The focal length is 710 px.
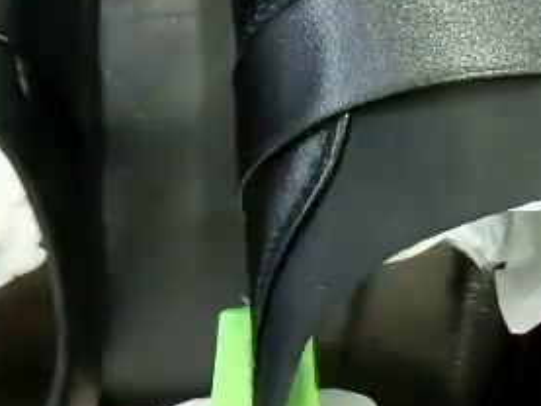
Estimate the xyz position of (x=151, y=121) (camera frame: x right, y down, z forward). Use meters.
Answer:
(-0.041, -0.027, 0.238)

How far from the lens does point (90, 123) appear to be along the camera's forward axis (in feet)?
0.68

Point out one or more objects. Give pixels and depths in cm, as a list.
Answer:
- stand (157, 90): 23.5 cm

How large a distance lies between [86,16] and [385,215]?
14.1cm

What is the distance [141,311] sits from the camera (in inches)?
9.79

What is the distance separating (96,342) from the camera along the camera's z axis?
0.633 feet

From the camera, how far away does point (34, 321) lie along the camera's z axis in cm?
21.9

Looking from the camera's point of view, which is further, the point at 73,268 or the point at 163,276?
the point at 163,276

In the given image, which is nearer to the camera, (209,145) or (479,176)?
(479,176)

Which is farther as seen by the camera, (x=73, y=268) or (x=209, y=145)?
(x=209, y=145)

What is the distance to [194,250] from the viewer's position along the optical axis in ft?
0.81

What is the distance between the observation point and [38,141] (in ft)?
0.52

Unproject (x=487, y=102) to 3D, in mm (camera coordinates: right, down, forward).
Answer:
(29, -13, 90)

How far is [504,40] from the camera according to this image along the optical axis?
3.57 inches

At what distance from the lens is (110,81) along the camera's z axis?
234 mm

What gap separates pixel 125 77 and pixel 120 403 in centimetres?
12.0

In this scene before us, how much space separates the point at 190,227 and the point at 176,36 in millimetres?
66
